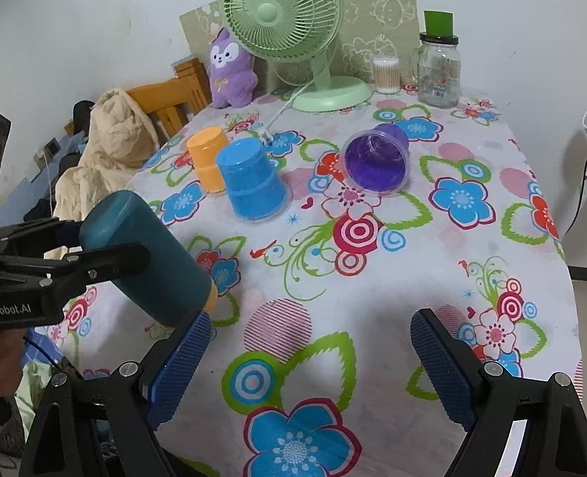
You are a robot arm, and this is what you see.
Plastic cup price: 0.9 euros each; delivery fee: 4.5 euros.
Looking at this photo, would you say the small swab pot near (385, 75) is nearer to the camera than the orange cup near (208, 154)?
Nope.
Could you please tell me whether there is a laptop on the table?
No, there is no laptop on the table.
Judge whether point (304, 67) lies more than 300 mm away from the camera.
Yep.
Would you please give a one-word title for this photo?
Robotics
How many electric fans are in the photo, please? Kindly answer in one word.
One
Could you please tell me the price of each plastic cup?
Each plastic cup costs 0.9 euros.
